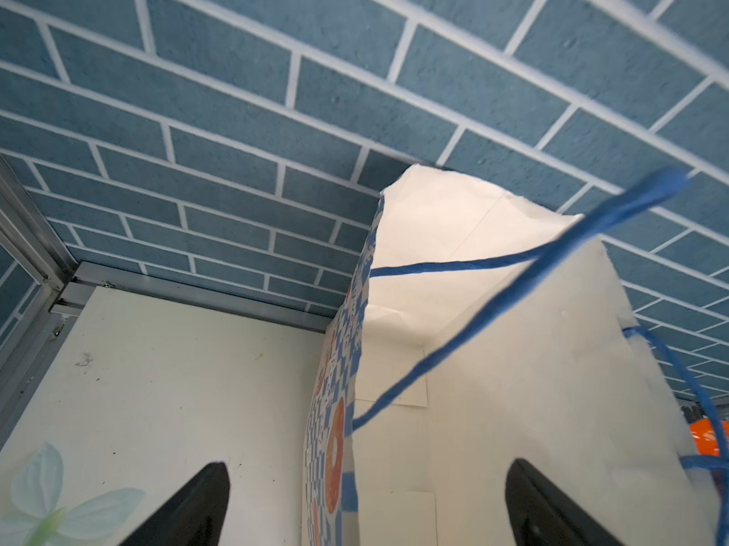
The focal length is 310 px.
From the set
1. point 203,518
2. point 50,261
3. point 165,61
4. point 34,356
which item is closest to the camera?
point 203,518

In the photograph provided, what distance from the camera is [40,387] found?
1.020 feet

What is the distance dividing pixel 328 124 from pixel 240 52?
7.0cm

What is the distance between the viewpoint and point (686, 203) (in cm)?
27.0

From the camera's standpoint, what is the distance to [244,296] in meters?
0.43

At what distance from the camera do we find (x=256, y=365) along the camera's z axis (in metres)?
0.39

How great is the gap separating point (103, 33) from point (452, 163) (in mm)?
256

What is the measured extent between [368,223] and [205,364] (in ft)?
0.83

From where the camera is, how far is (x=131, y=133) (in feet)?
0.86

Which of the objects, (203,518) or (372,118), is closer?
(203,518)

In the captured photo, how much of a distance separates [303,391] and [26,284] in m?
0.34

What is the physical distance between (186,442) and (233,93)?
0.32 metres

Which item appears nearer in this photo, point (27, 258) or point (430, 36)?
point (430, 36)

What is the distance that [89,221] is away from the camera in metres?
0.34

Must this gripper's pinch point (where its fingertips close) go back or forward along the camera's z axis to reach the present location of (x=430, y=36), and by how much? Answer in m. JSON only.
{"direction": "forward", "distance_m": 0.105}

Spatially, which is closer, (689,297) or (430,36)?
(430,36)

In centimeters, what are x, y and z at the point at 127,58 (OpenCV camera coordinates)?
(-16.4, -13.9, 22.2)

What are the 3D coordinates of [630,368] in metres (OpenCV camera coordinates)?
(0.182, 0.061, 0.204)

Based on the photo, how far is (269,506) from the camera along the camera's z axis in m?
0.32

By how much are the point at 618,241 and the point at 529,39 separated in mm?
218

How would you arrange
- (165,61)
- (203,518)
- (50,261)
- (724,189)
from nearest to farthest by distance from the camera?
(203,518)
(165,61)
(724,189)
(50,261)

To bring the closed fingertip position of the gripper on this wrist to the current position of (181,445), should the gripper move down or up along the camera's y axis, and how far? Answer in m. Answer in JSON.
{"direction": "down", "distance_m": 0.118}

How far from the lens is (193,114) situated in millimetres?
248

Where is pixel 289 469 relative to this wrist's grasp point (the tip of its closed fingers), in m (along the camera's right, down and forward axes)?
(-0.086, 0.154, 0.245)

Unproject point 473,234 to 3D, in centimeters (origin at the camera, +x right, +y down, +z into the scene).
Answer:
(9.7, -3.1, 27.4)

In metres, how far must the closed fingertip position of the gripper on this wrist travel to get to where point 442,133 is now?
0.22

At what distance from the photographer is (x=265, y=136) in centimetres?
25.6
